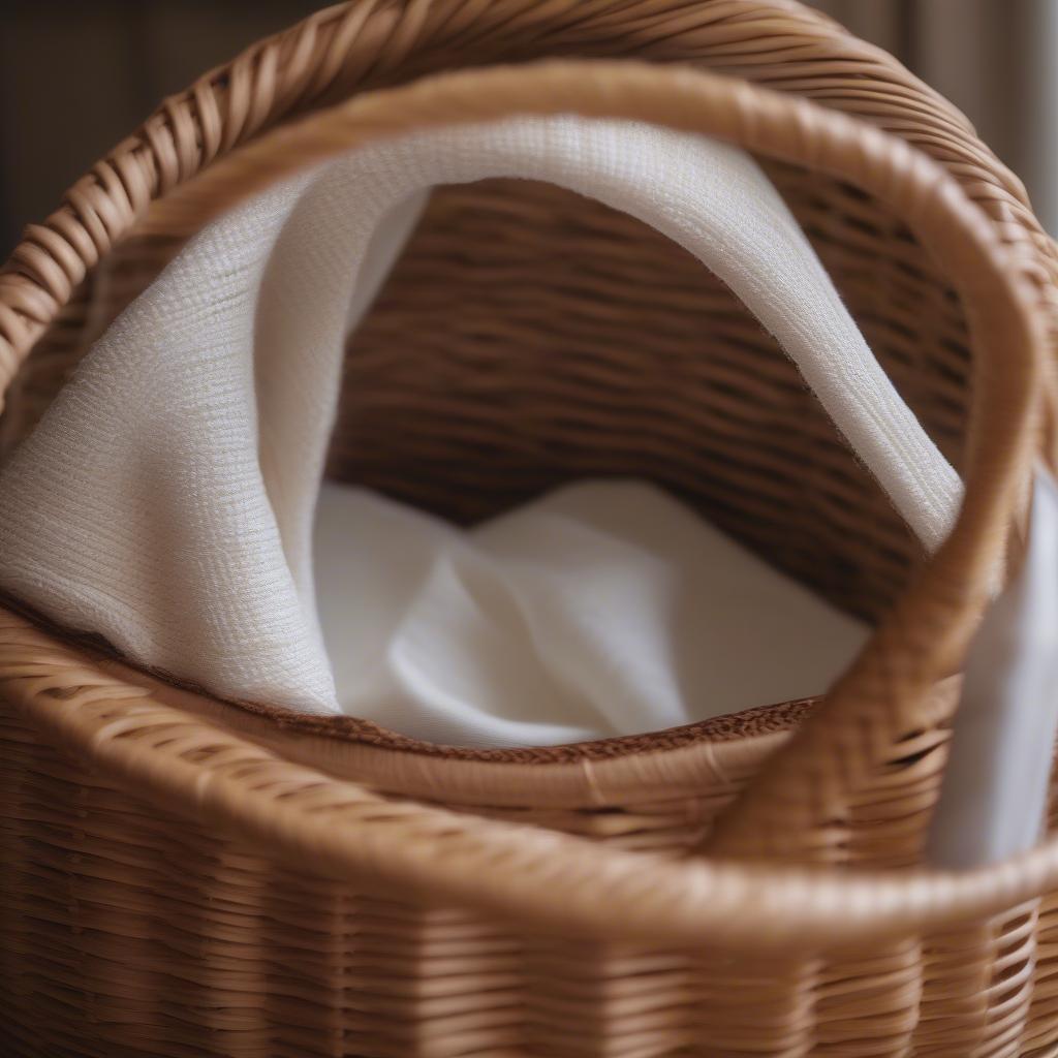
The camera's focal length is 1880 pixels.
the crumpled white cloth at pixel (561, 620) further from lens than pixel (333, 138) Yep
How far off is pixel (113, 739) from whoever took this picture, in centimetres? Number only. 42.2
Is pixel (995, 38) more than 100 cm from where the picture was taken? Nope
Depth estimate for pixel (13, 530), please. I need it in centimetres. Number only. 47.9
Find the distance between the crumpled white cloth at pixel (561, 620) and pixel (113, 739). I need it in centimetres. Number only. 18.4
